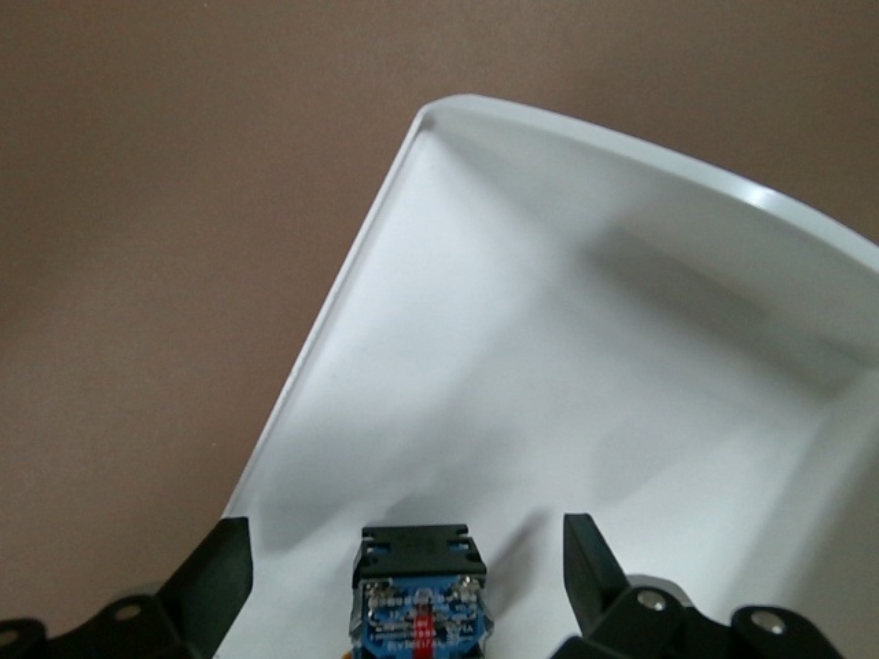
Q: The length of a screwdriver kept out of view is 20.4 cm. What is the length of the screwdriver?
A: 20.4 cm
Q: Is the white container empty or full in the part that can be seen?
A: It looks empty.
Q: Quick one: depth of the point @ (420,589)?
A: approx. 5.3 in
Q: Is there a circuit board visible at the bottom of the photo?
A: Yes, a blue circuit board is visible at the bottom.
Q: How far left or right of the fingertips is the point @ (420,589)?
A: 0.2 in to the right
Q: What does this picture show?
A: A white container with raised edges rests on a plain brown surface, with black gripper parts and a blue circuit board at the bottom of the view.
